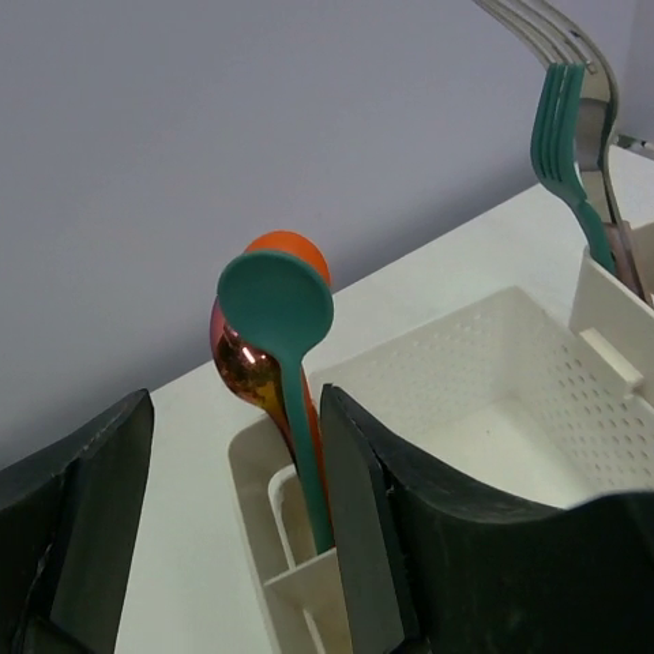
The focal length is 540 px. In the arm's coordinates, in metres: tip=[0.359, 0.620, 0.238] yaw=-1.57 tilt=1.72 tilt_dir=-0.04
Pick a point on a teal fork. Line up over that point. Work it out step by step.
Teal fork: at (553, 156)
Going straight down, the gripper lands at: (299, 530)
Offset right in the image ≈ 0.116 m
Offset up in the image ≈ 0.081 m
Image right, in the arm's axes = (cos(yaw), sin(yaw)) = (cos(-1.57), sin(-1.57)) = (0.001, -1.000)
Image up, in the arm's axes = (-sin(yaw), cos(yaw)) = (1.000, 0.001)
Move = offset right × image right + offset up × image up = 0.116 × (0.001, -1.000) + 0.081 × (1.000, 0.001) = (0.081, -0.116) m
Target = tip + move = (0.359, 0.620) + (0.081, -0.116) = (0.440, 0.504) m
Distance to move = √(0.081² + (-0.116)²) = 0.141 m
Lined up to begin with (within 0.02 m)? 0.141 ≥ 0.02, so no
